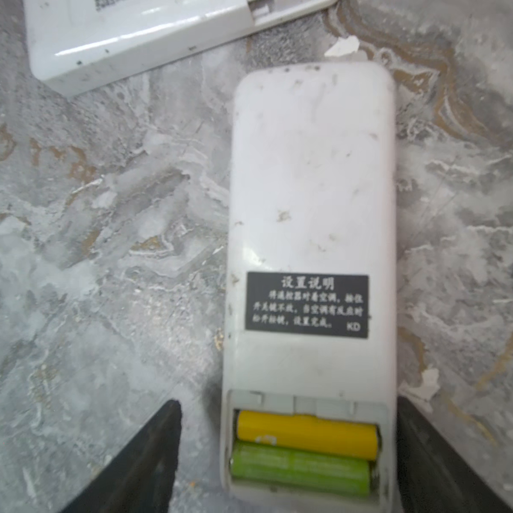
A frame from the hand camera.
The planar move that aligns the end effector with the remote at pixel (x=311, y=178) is 1.0 centimetres to the right and 6.6 centimetres up.
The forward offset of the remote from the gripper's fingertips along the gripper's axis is 2.9 centimetres.
